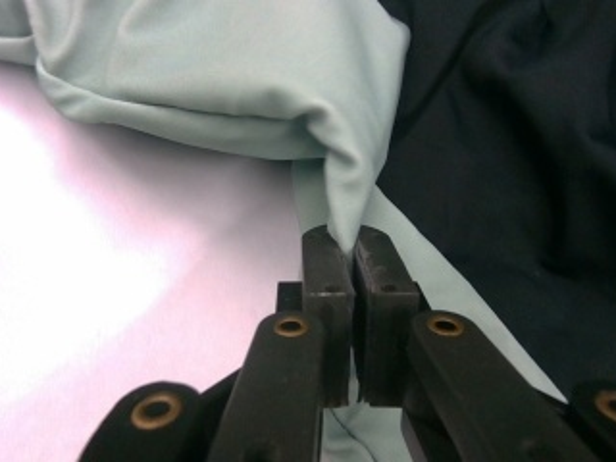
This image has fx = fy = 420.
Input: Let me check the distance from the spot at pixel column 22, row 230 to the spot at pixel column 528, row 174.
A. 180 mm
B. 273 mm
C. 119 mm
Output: A.
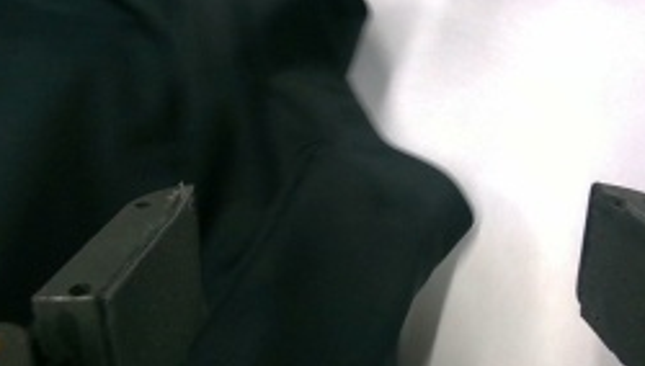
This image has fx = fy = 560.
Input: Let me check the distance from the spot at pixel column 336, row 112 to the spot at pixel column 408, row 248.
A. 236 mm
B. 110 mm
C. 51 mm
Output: C.
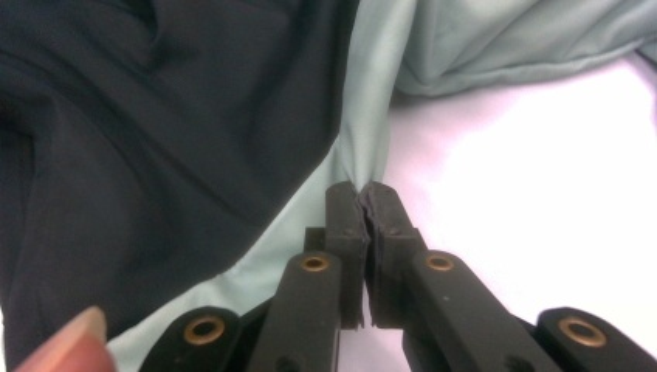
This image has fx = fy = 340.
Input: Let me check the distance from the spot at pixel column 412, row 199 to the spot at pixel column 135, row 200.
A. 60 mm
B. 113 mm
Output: B.
